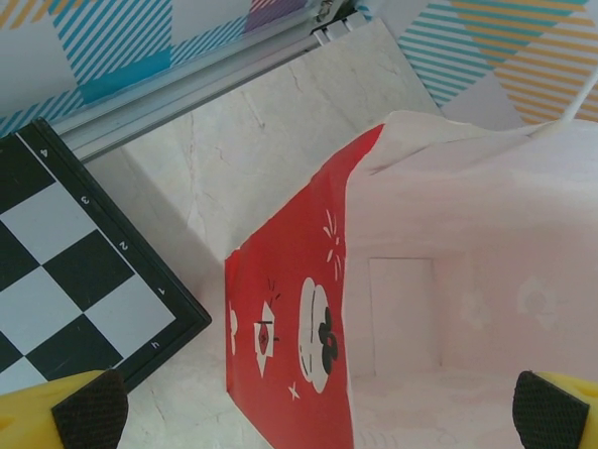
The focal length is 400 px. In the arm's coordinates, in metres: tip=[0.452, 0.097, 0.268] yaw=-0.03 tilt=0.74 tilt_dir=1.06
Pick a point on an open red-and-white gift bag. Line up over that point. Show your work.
Open red-and-white gift bag: pixel (454, 304)
Spot straight below the gripper: (198, 342)
Gap right in the picture ~ 0.231 m
Gap up in the picture ~ 0.030 m
Picture right, in the arm's axes = (cos(yaw), sin(yaw)) = (cos(-0.03), sin(-0.03)) = (1.000, -0.030)
Picture up, in the arm's axes = (-sin(yaw), cos(yaw)) = (0.030, 1.000)
Move = gap right * picture right + gap up * picture up = 0.231 * (1.000, -0.030) + 0.030 * (0.030, 1.000) = (0.232, 0.023) m
New position = tip + move = (0.452, 0.097) + (0.232, 0.023) = (0.684, 0.120) m
Length of the move = sqrt(0.232**2 + 0.023**2) = 0.233 m
Lined up before the move (within 0.02 m)? 0.233 >= 0.02, so no
